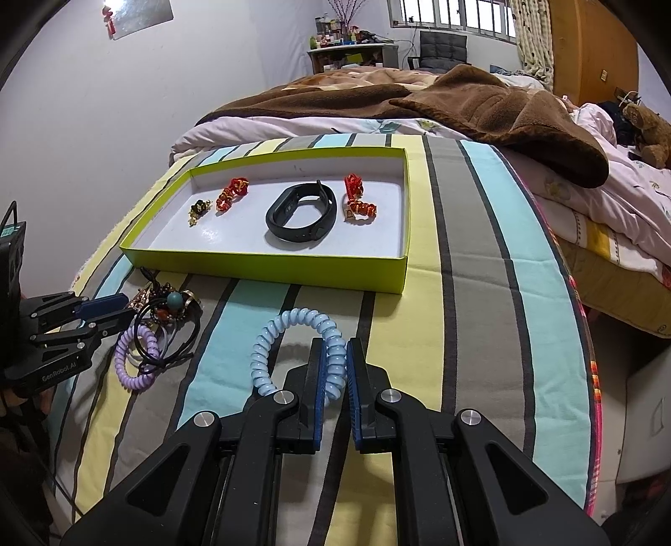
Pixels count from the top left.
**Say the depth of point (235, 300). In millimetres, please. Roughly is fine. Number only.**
177

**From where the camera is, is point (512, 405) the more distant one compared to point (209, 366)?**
No.

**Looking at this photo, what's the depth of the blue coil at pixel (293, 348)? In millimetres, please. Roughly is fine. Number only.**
148

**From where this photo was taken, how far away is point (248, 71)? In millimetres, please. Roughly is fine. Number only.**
1290

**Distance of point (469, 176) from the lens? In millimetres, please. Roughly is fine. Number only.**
239

